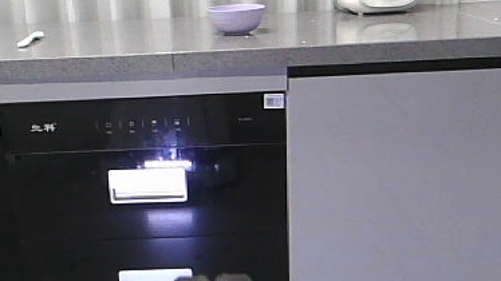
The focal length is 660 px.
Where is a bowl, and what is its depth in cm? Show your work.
Location: (236, 18)
Endpoints: (210, 19), (260, 19)
Span in pixels = 260 - 210 = 50 px
Physical span ≈ 10.8 cm
Depth = focal length * physical span / span in pixels = 660 * 10.8 / 50 = 142.6 cm
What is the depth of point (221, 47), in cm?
131.6
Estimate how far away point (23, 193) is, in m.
1.399
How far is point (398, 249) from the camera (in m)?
1.417
